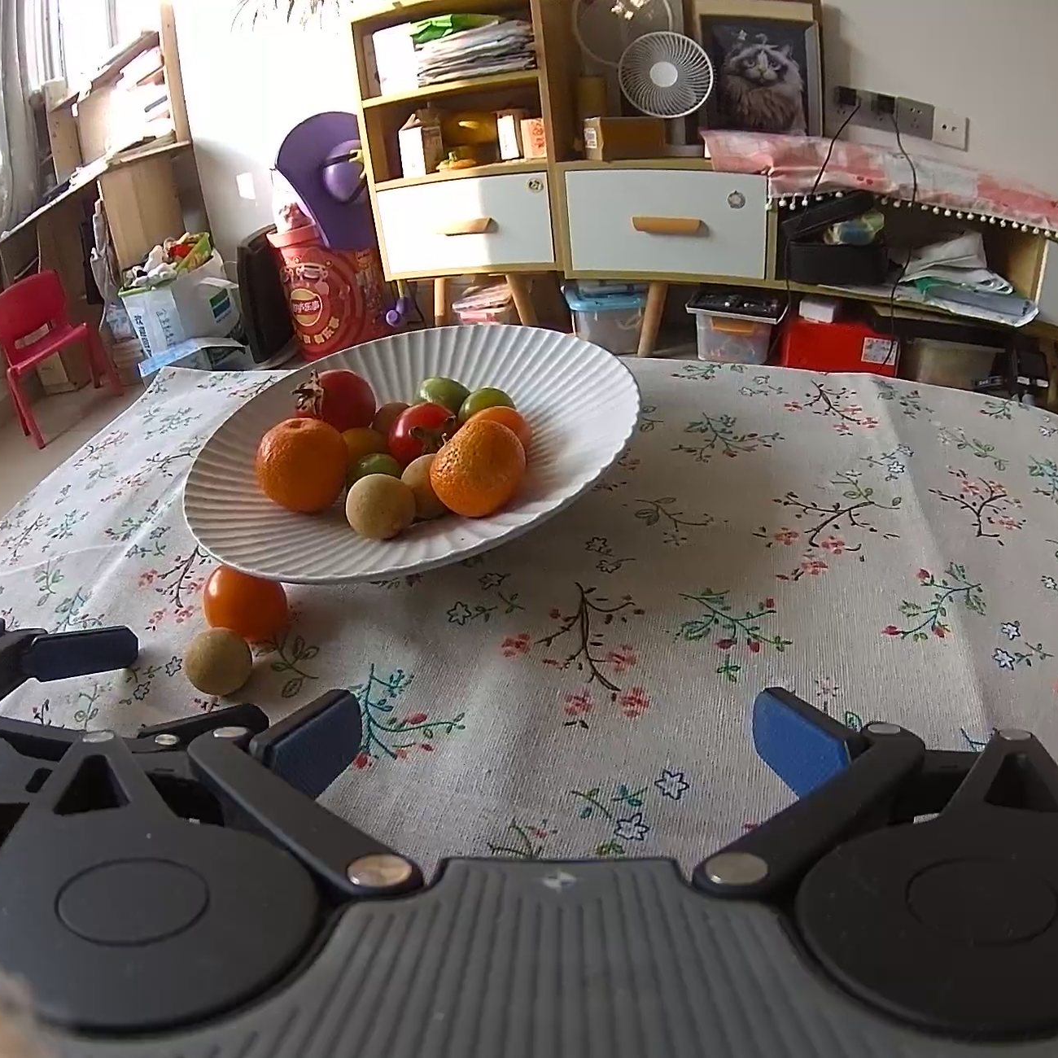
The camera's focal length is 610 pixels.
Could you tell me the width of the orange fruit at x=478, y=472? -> It's about 1.4 in across.
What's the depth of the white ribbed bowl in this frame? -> That's 10.9 in.
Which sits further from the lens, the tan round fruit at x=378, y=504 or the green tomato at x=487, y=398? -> The green tomato, I'd say.
